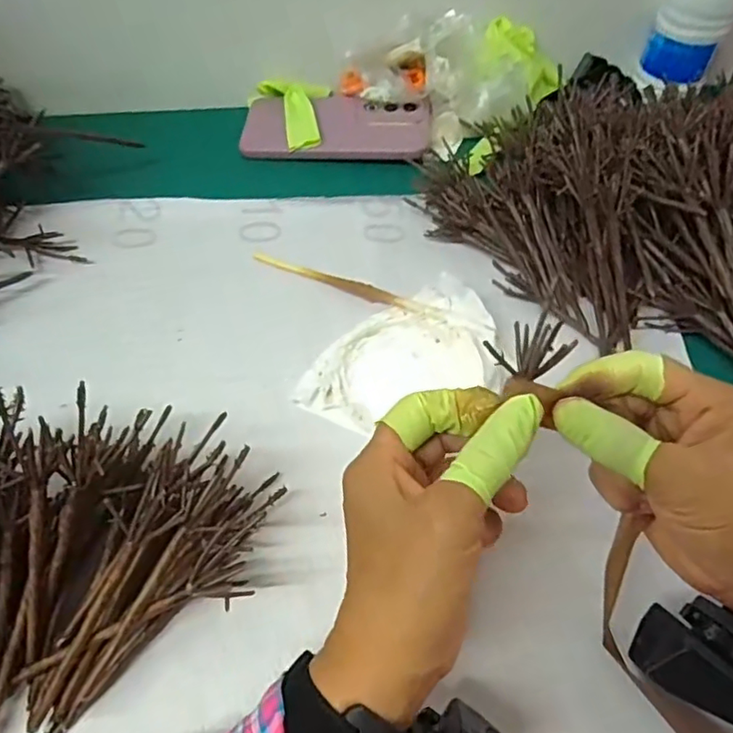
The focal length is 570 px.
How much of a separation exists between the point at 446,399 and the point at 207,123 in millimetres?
378

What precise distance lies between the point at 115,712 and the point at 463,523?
0.202 m

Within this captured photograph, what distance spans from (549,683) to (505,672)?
0.021 metres

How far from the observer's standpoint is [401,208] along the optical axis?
463 mm

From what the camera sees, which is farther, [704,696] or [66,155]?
[66,155]

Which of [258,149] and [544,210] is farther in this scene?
[258,149]

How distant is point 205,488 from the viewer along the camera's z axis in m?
0.278

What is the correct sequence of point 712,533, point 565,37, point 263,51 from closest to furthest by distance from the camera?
point 712,533, point 565,37, point 263,51

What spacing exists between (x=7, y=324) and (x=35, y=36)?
455 millimetres

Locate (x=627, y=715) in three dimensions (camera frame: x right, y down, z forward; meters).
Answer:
(0.123, 0.164, 0.270)

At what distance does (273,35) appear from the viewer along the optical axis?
0.823 metres

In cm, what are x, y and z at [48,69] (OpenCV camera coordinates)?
(-37.7, -35.3, 68.2)

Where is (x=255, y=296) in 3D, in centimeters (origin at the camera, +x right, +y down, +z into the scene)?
(-8.1, -5.1, 42.1)

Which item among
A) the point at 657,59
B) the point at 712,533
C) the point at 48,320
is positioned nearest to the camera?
the point at 712,533

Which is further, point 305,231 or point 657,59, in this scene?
point 657,59

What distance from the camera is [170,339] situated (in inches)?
15.56

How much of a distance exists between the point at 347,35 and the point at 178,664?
83.9 cm

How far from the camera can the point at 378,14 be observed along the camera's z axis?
2.672 ft

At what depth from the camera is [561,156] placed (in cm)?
40.8

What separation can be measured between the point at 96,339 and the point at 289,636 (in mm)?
235

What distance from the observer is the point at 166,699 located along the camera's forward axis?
27.8 cm

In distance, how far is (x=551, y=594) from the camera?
0.999 ft

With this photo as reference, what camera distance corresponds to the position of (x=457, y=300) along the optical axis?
394mm
